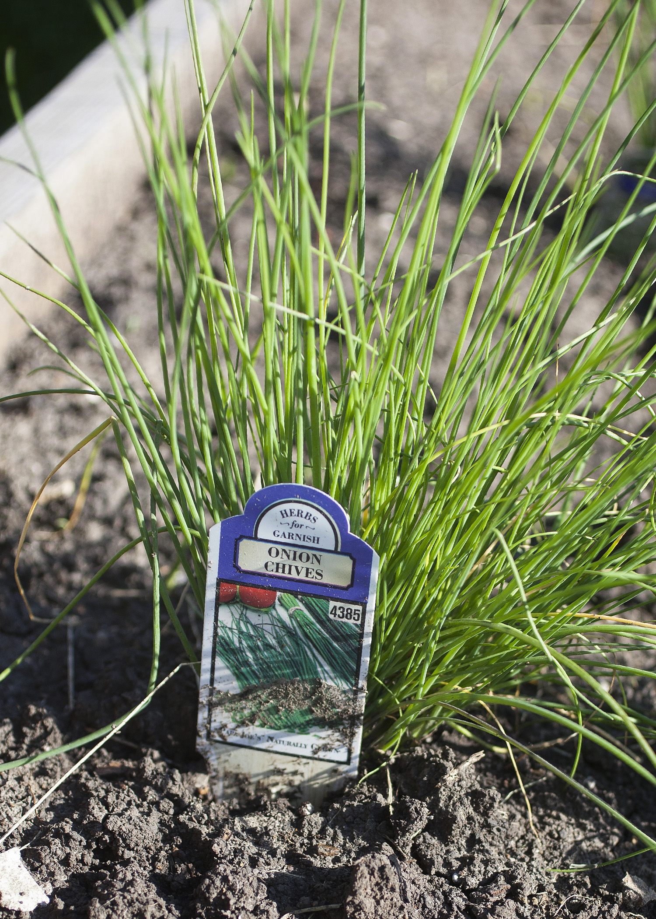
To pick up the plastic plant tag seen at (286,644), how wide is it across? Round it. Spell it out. six centimetres
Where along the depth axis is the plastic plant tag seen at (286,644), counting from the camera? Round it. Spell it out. forty centimetres
